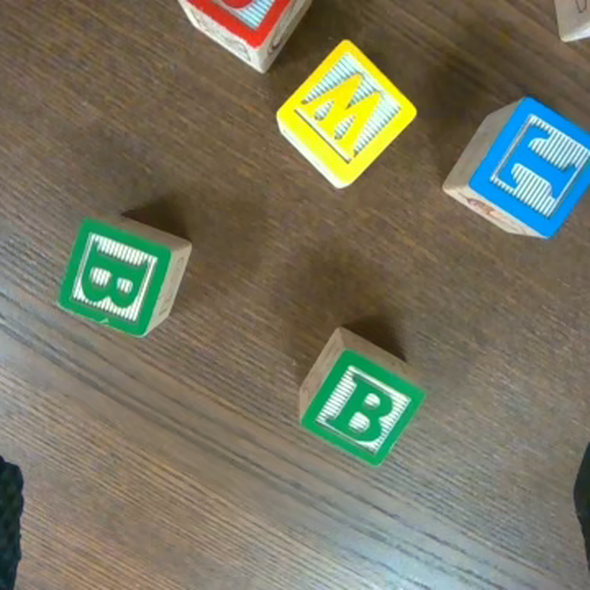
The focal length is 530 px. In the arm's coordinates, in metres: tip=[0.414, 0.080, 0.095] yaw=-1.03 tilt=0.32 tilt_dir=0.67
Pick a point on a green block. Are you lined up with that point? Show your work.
Green block: at (359, 394)
Spot straight below the gripper: (292, 349)
Error right in the image ≈ 0.021 m
Error up in the image ≈ -0.007 m
Image right, in the arm's axes = (cos(yaw), sin(yaw)) = (cos(-1.03), sin(-1.03)) = (0.515, -0.857)
Image up, in the arm's axes = (-sin(yaw), cos(yaw)) = (0.857, 0.515)
Move = error right · image right + error up · image up = 0.021 · (0.515, -0.857) + (-0.007) · (0.857, 0.515) = (0.005, -0.022) m
Goal = tip + move = (0.414, 0.080) + (0.005, -0.022) = (0.419, 0.058) m
Length of the move = √(0.005² + (-0.022)²) = 0.023 m
Lined up (within 0.02 m)? 0.023 ≥ 0.02, so no
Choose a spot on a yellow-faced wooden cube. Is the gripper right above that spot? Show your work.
Yellow-faced wooden cube: at (344, 113)
Spot straight below the gripper: (292, 349)
Error right in the image ≈ 0.015 m
Error up in the image ≈ 0.077 m
Image right, in the arm's axes = (cos(yaw), sin(yaw)) = (cos(-1.03), sin(-1.03)) = (0.515, -0.857)
Image up, in the arm's axes = (-sin(yaw), cos(yaw)) = (0.857, 0.515)
Move = error right · image right + error up · image up = 0.015 · (0.515, -0.857) + 0.077 · (0.857, 0.515) = (0.074, 0.027) m
Goal = tip + move = (0.414, 0.080) + (0.074, 0.027) = (0.488, 0.107) m
Length of the move = √(0.074² + 0.027²) = 0.079 m
Lined up (within 0.02 m)? 0.079 ≥ 0.02, so no
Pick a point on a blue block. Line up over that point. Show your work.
Blue block: at (535, 174)
Spot straight below the gripper: (292, 349)
Error right in the image ≈ 0.070 m
Error up in the image ≈ 0.061 m
Image right, in the arm's axes = (cos(yaw), sin(yaw)) = (cos(-1.03), sin(-1.03)) = (0.515, -0.857)
Image up, in the arm's axes = (-sin(yaw), cos(yaw)) = (0.857, 0.515)
Move = error right · image right + error up · image up = 0.070 · (0.515, -0.857) + 0.061 · (0.857, 0.515) = (0.088, -0.029) m
Goal = tip + move = (0.414, 0.080) + (0.088, -0.029) = (0.502, 0.051) m
Length of the move = √(0.088² + (-0.029)²) = 0.093 m
Lined up before moving (within 0.02 m)? 0.093 ≥ 0.02, so no
